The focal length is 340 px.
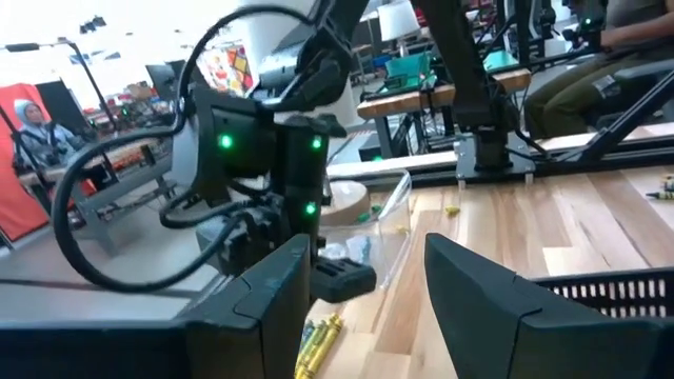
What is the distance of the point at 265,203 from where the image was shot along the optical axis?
0.974 ft

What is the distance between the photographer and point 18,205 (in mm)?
3426

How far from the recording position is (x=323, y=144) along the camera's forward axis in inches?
11.98

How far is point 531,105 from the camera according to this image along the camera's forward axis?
1750 mm

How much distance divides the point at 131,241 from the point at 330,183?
3162 mm

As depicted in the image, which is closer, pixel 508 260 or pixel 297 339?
pixel 297 339

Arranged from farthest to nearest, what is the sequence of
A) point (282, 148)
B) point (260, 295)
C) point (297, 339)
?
point (282, 148) → point (297, 339) → point (260, 295)

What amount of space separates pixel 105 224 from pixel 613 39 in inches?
147.41

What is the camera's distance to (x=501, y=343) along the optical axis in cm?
6.6

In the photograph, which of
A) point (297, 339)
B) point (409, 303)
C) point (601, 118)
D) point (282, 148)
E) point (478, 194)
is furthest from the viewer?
point (601, 118)

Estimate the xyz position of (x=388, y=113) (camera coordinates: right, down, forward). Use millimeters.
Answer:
(236, -382, 1645)

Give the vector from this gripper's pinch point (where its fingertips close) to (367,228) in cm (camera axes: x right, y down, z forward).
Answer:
(2.2, 2.3, 28.3)

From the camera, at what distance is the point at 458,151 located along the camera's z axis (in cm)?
72.1

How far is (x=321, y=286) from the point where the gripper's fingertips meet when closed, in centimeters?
15.6

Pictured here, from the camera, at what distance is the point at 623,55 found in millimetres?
1446

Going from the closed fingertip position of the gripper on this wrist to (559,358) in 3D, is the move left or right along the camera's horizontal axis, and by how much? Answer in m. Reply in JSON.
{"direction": "right", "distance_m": 0.024}

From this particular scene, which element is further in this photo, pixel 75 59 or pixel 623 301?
pixel 75 59

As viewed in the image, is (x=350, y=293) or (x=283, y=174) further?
(x=283, y=174)

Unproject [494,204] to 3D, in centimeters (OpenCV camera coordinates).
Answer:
(24.3, 1.9, 53.2)

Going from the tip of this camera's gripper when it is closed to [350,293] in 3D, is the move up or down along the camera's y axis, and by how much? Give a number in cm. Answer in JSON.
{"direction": "down", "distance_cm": 5.9}

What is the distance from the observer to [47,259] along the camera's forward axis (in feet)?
10.721

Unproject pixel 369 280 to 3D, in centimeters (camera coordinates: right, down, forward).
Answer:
(2.4, 7.2, 27.8)

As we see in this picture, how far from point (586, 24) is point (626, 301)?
5.530ft

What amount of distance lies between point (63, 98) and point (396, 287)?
4153 mm

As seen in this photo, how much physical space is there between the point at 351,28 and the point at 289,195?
0.167 metres

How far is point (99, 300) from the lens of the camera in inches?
90.68

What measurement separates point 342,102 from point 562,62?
1551 millimetres
